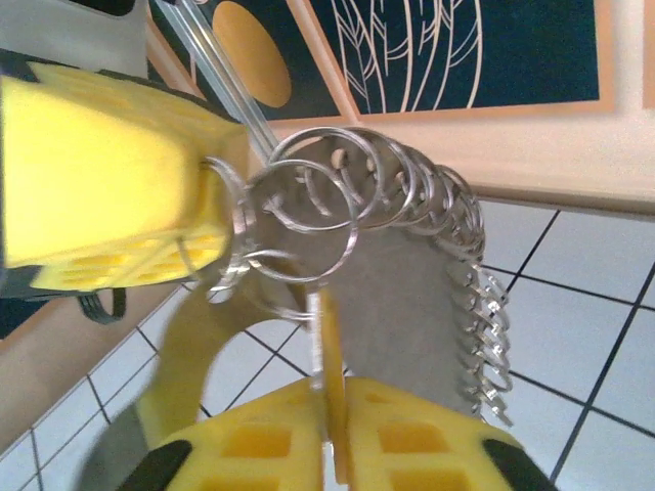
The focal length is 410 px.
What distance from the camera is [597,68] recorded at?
34.4 cm

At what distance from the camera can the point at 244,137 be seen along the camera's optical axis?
9.2 centimetres

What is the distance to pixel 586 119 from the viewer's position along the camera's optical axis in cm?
37.9

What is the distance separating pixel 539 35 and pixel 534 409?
0.32 m

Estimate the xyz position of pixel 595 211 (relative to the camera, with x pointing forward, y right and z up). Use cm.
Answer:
(41.7, 27.9, 4.0)

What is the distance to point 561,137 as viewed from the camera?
410 millimetres

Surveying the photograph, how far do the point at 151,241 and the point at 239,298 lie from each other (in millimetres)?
30

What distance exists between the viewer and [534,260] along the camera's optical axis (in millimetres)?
409

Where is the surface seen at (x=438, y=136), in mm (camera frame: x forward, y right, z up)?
(518, 143, 145)

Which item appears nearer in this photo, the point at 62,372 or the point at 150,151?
the point at 150,151

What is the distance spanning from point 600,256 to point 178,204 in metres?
0.42

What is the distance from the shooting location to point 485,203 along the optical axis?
0.50m

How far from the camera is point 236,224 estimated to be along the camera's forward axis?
0.275 ft

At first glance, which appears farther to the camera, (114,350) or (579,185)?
(114,350)

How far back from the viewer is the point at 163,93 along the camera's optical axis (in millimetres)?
116

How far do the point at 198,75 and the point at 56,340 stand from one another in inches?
20.01

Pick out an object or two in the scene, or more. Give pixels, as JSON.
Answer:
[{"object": "key", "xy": [330, 338]}, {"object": "grey numbered plate", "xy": [409, 297]}]

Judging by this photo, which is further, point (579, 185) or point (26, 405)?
point (26, 405)
